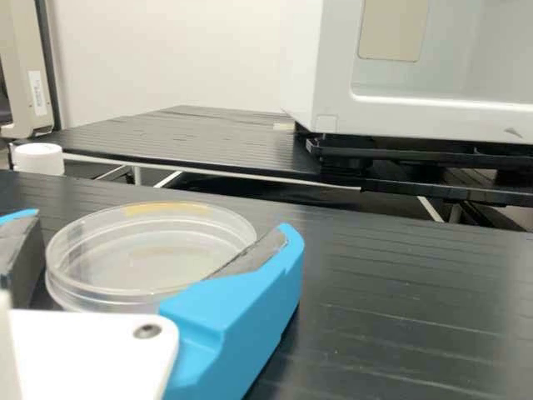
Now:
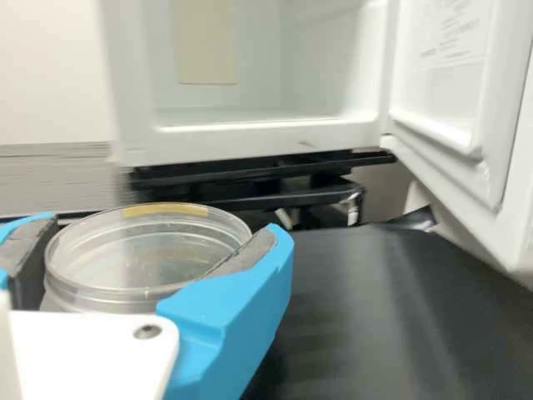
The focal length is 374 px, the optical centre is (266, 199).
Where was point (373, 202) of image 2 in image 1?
out of view
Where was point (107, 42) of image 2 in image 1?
out of view
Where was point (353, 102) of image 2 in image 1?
out of view
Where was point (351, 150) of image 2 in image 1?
out of view
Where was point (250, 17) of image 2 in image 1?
out of view
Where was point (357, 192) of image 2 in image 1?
out of view
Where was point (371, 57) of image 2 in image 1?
out of view
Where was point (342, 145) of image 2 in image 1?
out of view
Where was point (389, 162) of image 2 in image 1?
out of view
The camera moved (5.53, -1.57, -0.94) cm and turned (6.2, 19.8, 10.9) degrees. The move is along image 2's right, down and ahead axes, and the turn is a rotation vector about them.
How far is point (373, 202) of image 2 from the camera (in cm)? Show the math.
Match in image 1: out of view, so can't triangulate
Depth ≈ 46.2 cm
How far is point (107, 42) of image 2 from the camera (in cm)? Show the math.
Match in image 1: out of view, so can't triangulate
Depth ≈ 32.4 cm
